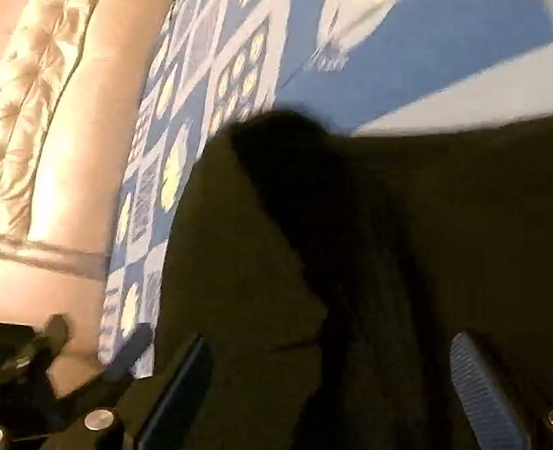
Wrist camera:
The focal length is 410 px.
The distance from the camera to the surface at 79,135 is 109.3 cm.
The surface at 103,62 sits 114.9 cm from the camera.
As for the surface at 157,8 and the surface at 205,29, the farther away is the surface at 157,8.
